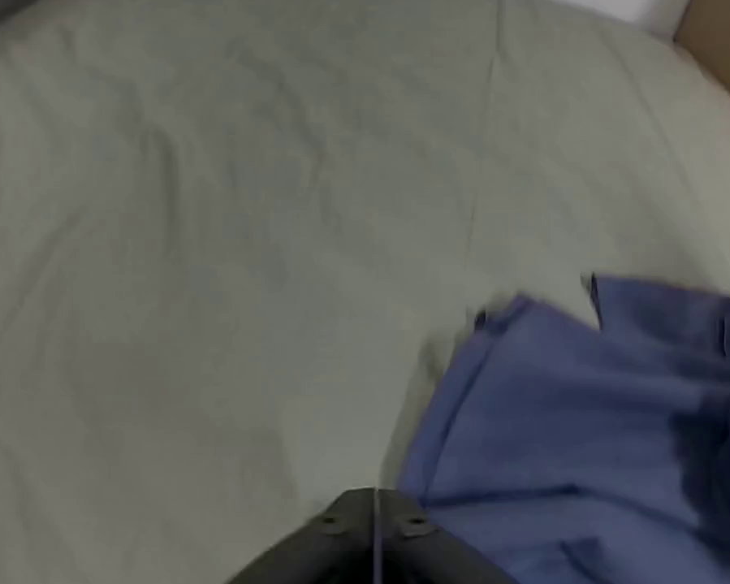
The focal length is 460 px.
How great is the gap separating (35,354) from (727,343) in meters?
0.418

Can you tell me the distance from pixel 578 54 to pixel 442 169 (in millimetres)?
447

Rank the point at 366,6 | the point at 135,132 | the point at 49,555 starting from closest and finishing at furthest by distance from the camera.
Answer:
the point at 49,555
the point at 135,132
the point at 366,6

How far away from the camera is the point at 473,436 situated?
0.665 feet

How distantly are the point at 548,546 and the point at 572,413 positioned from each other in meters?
0.071

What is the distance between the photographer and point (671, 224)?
0.330m

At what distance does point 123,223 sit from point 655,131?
54.3 cm

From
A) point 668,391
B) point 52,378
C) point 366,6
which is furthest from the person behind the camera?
point 366,6

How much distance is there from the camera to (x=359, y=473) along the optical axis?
0.614 ft

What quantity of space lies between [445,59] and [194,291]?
40.0 centimetres

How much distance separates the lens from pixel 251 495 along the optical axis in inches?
6.92

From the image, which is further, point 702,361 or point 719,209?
point 719,209

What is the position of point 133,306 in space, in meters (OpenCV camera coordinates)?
(-0.124, 0.008, 0.227)

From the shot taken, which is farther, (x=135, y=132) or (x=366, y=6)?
(x=366, y=6)

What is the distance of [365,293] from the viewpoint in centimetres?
24.9

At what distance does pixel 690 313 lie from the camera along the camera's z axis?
26.1cm

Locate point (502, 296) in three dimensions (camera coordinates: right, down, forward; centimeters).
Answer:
(7.9, 0.2, 25.9)

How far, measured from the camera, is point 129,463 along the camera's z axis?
17.6cm

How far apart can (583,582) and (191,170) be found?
1.104 ft

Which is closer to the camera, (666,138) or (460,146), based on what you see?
(460,146)

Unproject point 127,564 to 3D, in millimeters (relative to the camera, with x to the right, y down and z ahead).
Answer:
(-96, 109, 149)

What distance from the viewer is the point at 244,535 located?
0.164 metres

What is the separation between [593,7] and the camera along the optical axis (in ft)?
2.813
